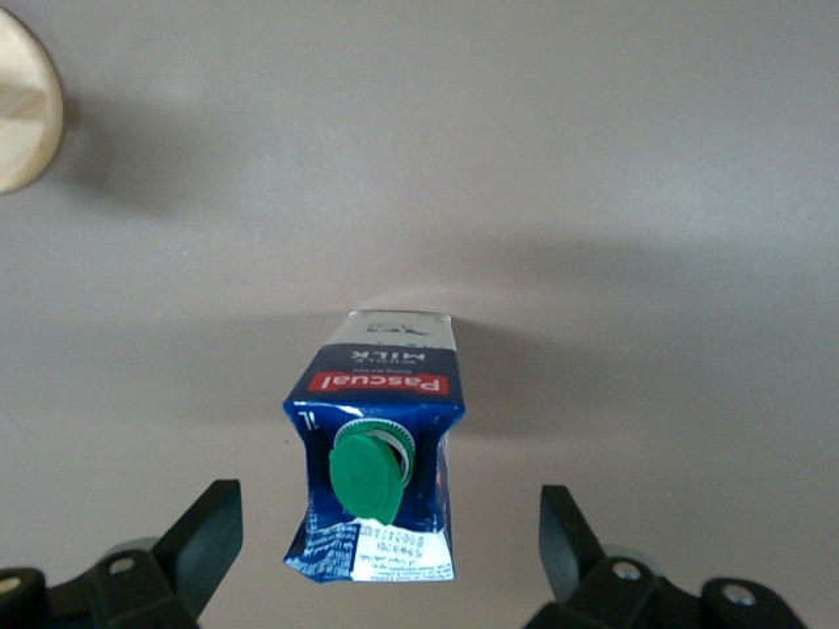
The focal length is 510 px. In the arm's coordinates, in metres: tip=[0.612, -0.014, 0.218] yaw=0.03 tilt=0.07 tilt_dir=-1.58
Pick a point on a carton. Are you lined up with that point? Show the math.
Carton: pixel (376, 434)
Where the gripper would land: (394, 492)
Gap right in the picture ≈ -0.007 m
Gap up in the picture ≈ 0.015 m
Picture right, in the arm's axes = (cos(yaw), sin(yaw)) = (cos(0.03), sin(0.03)) = (1.000, 0.030)
Picture up, in the arm's axes = (-sin(yaw), cos(yaw)) = (-0.030, 1.000)
Move = gap right × picture right + gap up × picture up = -0.007 × (1.000, 0.030) + 0.015 × (-0.030, 1.000) = (-0.007, 0.015) m
New position = tip + move = (0.612, -0.014) + (-0.007, 0.015) = (0.605, 0.001) m
Distance to move = √((-0.007)² + 0.015²) = 0.017 m
Lined up (within 0.02 m)? 0.017 < 0.02, so yes
